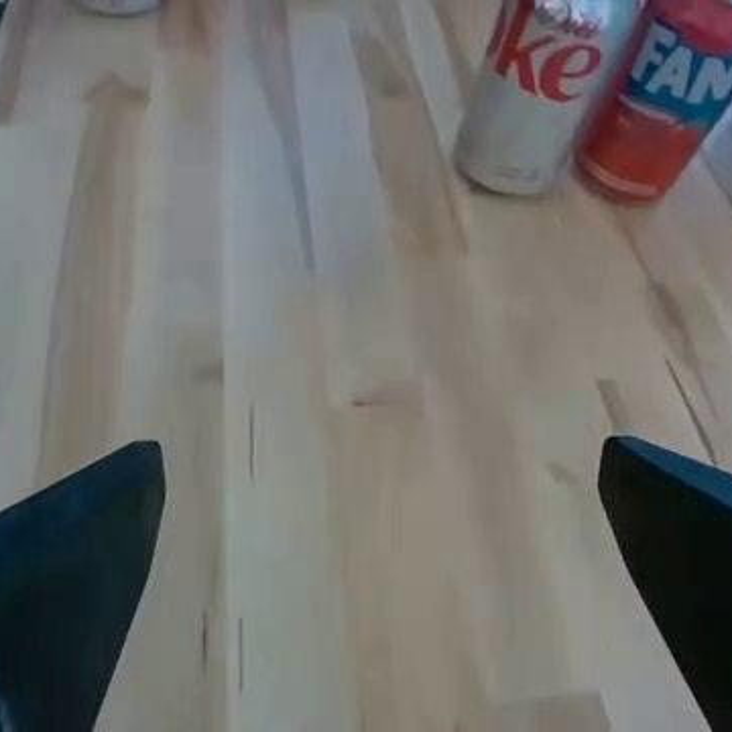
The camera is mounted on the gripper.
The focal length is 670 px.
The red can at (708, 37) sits 318 millimeters from the gripper's fingertips.
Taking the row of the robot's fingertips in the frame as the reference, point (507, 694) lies below it.
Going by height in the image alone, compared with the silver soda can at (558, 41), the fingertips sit lower.
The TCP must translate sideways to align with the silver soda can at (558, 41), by 94 millimeters right.
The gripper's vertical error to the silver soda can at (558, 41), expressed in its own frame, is 88 millimeters up.
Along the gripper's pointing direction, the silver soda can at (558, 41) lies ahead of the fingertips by 247 millimeters.
